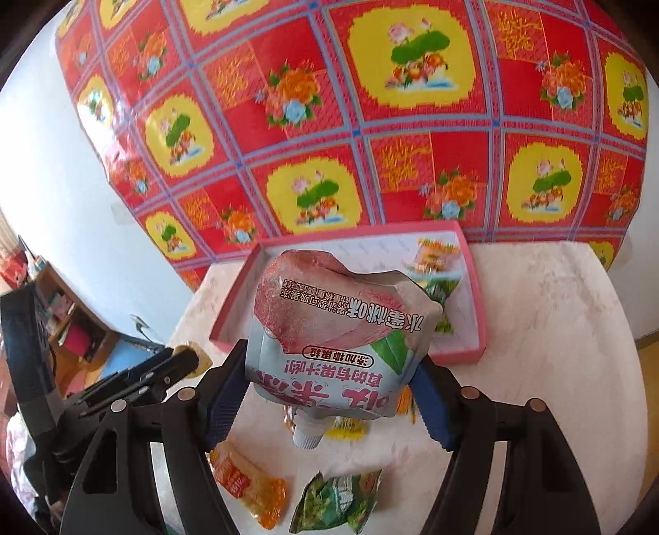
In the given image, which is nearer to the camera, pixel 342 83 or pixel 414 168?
pixel 342 83

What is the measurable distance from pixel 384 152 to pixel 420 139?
0.041 m

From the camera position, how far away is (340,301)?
0.296 ft

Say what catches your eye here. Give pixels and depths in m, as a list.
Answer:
- peach drink pouch (338, 329): 0.088 m

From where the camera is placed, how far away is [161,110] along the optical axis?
0.718 ft

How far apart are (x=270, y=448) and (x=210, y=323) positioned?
197 millimetres

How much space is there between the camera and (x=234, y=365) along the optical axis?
0.087 m

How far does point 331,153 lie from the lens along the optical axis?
0.828 feet

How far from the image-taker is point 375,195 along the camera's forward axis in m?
0.281

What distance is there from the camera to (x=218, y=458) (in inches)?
6.37

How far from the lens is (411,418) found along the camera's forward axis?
177 millimetres

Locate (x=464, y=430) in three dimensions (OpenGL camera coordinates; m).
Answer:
(0.039, -0.045, -0.056)

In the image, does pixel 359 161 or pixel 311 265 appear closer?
pixel 311 265

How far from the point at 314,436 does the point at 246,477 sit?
0.117 m

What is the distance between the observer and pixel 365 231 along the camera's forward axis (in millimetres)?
320

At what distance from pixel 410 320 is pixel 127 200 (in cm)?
50.9

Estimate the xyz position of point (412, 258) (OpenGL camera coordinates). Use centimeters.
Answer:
(10.1, 2.2, -29.7)

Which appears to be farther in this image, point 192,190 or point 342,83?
point 192,190
